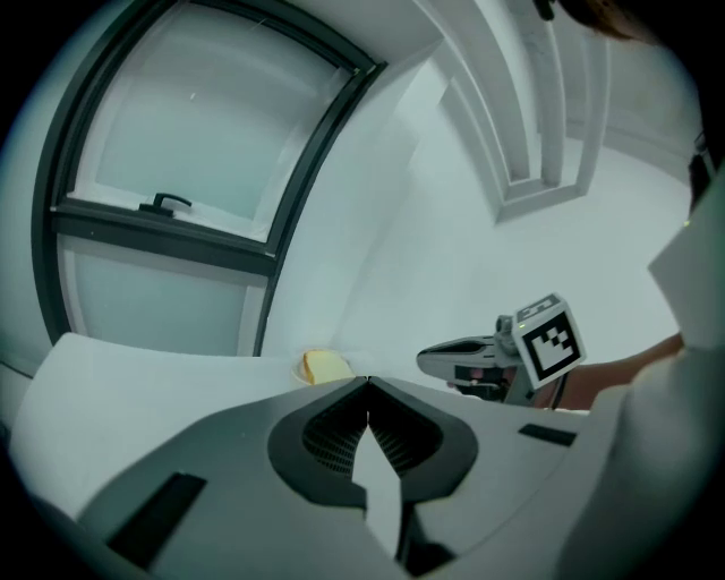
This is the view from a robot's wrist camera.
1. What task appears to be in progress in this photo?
Handheld grippers appear to be approaching a pale yellow item, resembling a slice of bread, on a white surface.
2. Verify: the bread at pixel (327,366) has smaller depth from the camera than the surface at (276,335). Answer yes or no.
Yes.
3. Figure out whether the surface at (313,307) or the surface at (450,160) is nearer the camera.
The surface at (313,307).
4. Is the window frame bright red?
No, it is dark grey.
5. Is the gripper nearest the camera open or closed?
The tips of the gripper nearest the camera appear to be closed together.
